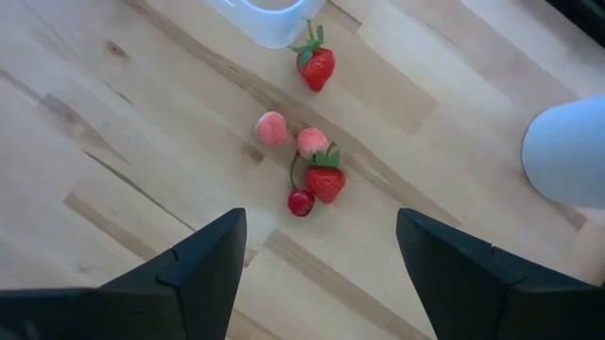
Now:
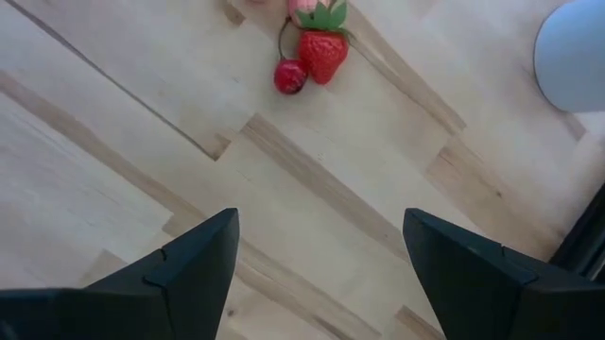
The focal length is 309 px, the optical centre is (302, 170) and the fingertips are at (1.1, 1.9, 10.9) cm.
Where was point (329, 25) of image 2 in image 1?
[327, 164]
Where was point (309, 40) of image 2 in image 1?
[313, 177]
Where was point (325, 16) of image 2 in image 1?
[324, 158]
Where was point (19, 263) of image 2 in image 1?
out of view
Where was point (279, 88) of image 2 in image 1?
[292, 212]
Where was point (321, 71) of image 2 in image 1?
[325, 196]
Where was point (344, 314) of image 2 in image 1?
out of view
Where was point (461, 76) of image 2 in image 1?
[452, 181]
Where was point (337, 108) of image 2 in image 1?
[343, 219]
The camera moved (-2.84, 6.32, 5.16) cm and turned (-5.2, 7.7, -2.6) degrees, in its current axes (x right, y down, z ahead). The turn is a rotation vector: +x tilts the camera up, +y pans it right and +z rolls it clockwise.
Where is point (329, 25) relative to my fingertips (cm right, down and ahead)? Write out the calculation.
Match in image 1: (327, 164)
Lens distortion: small
Without the rotation = (327, 164) rotated by (5.2, -7.7, 2.6) degrees = (286, 136)
Shift in y = 136 - 25 = 111 px
Pixels from centre = 136 - 170 = -34 px
Depth = (focal length × move down - pixels from centre × move ahead) / shift = (309 × 6.32 - (-34) × 5.16) / 111 = (1952.88 - (-175.44)) / 111 = 2128.32 / 111 = 19.2 cm
Right of the camera = (x - centre x) × depth / focal length = (329 - 302) × 19.2 / 309 = 1.7 cm
Down from the camera = (y - centre y) × depth / focal length = (25 - 170) × 19.2 / 309 = -9.0 cm
Offset = (right, down, depth) - fingertips = (1.7, -9.0, 19.2) - (1.1, 1.9, 10.9) = (0.6, -10.9, 8.3) cm
Between the fingers? no
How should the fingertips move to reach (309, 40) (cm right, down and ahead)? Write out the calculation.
Match in image 1: (313, 177)
Lens distortion: small
Without the rotation = (313, 177) rotated by (5.2, -7.7, 2.6) degrees = (272, 148)
Shift in y = 148 - 40 = 108 px
Pixels from centre = 148 - 170 = -22 px
Depth = (focal length × move down - pixels from centre × move ahead) / shift = (309 × 6.32 - (-22) × 5.16) / 108 = (1952.88 - (-113.52)) / 108 = 2066.4 / 108 = 19.1 cm
Right of the camera = (x - centre x) × depth / focal length = (309 - 302) × 19.1 / 309 = 0.4 cm
Down from the camera = (y - centre y) × depth / focal length = (40 - 170) × 19.1 / 309 = -8.0 cm
Offset = (right, down, depth) - fingertips = (0.4, -8.0, 19.1) - (1.1, 1.9, 10.9) = (-0.7, -9.9, 8.2) cm
Between the fingers? no
